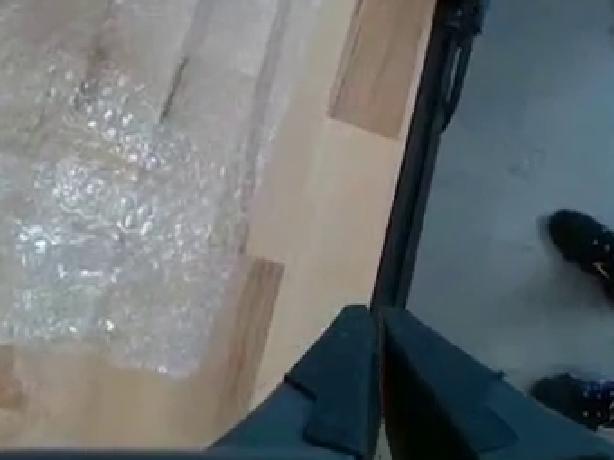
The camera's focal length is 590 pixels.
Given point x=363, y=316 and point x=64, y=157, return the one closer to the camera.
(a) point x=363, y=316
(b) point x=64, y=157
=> a
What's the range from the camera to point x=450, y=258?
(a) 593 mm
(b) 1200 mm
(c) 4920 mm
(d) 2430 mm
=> b
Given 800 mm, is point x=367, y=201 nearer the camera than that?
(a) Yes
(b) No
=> a
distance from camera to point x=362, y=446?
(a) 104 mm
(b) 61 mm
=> b
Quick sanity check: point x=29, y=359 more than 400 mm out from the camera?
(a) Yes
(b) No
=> b
